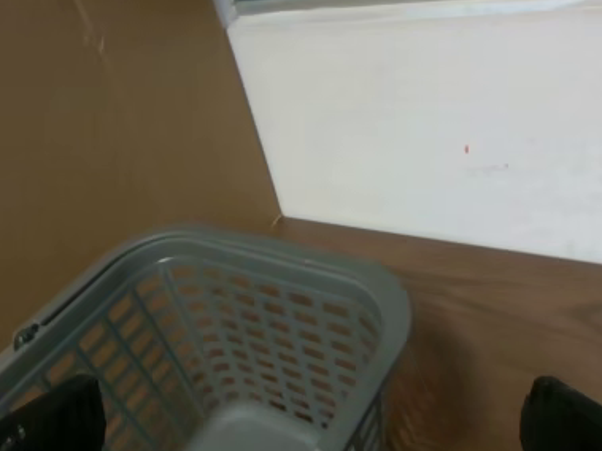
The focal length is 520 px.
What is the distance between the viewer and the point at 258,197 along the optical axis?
2.899 feet

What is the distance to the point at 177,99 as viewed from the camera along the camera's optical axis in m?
0.698

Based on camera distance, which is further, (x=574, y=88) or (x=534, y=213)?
(x=534, y=213)

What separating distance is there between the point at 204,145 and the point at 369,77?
0.255 meters

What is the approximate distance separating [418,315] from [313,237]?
0.254 m

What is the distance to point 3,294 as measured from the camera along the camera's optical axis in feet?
1.763

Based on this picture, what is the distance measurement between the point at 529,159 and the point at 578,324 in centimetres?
21.7

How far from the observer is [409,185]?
0.779 meters

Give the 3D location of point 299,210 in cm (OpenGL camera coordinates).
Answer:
(-0.2, 2.7, -92.9)

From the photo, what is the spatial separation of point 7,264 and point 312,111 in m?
0.458

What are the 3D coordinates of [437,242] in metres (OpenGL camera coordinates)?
(0.216, -0.026, -0.812)

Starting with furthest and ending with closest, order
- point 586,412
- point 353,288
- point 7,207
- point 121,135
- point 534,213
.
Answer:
point 534,213
point 121,135
point 7,207
point 353,288
point 586,412

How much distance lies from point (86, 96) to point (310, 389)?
1.331ft

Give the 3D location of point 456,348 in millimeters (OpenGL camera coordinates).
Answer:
(197, -155, -649)

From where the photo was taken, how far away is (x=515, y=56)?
59.4cm

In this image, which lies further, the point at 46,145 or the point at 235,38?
the point at 235,38

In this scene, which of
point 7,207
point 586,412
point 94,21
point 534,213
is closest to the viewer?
point 586,412

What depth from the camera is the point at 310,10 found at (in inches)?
27.12

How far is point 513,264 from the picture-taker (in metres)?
0.739

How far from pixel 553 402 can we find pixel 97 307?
1.481 feet

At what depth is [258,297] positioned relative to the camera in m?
0.477

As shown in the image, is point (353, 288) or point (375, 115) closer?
point (353, 288)

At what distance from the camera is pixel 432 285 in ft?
2.440
